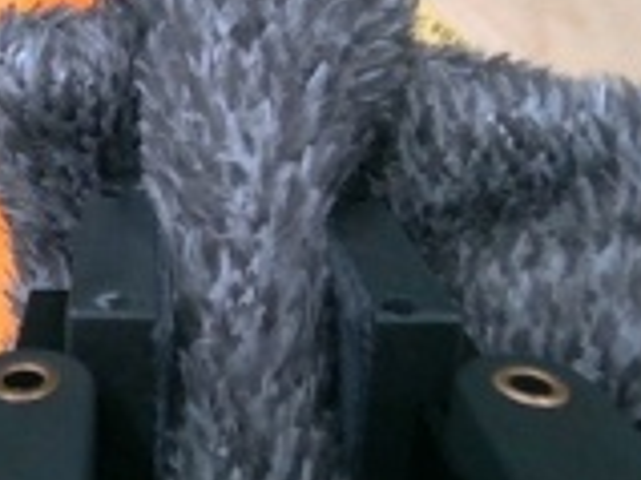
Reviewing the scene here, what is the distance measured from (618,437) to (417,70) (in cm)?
4.2

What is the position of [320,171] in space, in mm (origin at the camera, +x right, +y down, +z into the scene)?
(0, -6, 81)

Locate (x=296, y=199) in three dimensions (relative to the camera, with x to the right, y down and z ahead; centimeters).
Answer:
(-0.2, -0.4, 7.9)

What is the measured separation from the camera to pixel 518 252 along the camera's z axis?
0.095m

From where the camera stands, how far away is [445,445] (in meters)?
0.072

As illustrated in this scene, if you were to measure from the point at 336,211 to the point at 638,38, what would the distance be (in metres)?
0.243

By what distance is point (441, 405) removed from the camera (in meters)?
0.075

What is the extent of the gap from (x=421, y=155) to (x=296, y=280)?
0.024 meters

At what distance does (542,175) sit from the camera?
0.094 meters

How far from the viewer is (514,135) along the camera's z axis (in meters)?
0.093

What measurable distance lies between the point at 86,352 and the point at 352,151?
3.3cm

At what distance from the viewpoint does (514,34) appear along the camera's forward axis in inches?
11.70

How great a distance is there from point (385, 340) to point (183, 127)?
0.027m

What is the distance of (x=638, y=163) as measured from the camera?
0.093 m

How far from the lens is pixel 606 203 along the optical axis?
94mm

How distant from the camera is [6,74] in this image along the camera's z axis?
0.260 ft

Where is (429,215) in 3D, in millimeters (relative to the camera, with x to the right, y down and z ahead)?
(11, -3, 95)

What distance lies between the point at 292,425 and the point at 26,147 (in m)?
0.037
